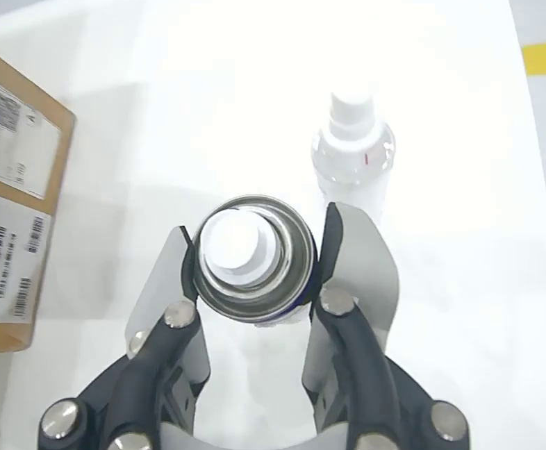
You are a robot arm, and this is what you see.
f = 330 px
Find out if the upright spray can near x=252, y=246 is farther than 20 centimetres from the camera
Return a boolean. false
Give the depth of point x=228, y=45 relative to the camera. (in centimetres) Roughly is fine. Maybe 30 centimetres.
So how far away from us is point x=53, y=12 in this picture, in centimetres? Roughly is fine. I'd estimate 38 centimetres.
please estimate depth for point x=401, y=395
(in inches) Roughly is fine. 3 inches from the camera.
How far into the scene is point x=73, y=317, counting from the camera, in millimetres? That's 279 millimetres.
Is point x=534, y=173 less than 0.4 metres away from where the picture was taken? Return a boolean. true
